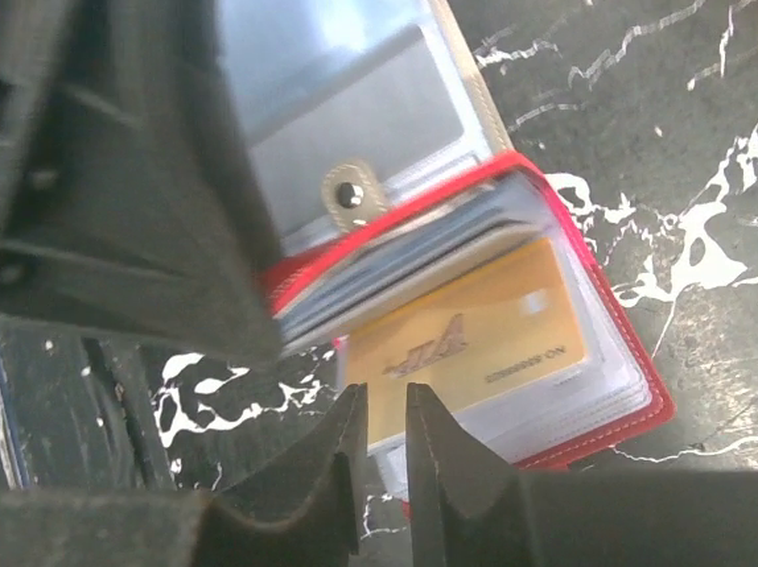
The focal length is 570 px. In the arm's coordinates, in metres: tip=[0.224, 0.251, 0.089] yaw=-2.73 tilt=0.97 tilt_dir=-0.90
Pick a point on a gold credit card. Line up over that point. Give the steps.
Gold credit card: pixel (466, 343)
Spot straight below the gripper: (455, 381)
Error right in the picture: about 0.017 m
Error up in the picture: about 0.014 m
Picture right, in the arm's axes = (cos(yaw), sin(yaw)) = (cos(-2.73), sin(-2.73)) = (-0.916, -0.400)
Picture up, in the arm's axes = (-sin(yaw), cos(yaw)) = (0.400, -0.916)
Move = error right * picture right + error up * picture up = 0.017 * (-0.916, -0.400) + 0.014 * (0.400, -0.916) = (-0.010, -0.020) m
Target = tip + move = (0.224, 0.251) + (-0.010, -0.020) = (0.214, 0.231) m
Length of the move = sqrt((-0.010)^2 + (-0.020)^2) = 0.022 m
Lined up already (within 0.02 m)? 0.022 >= 0.02, so no
